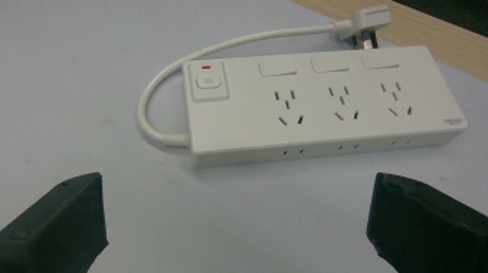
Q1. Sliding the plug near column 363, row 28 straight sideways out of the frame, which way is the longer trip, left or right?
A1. Left

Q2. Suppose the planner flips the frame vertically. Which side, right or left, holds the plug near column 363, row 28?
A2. Right

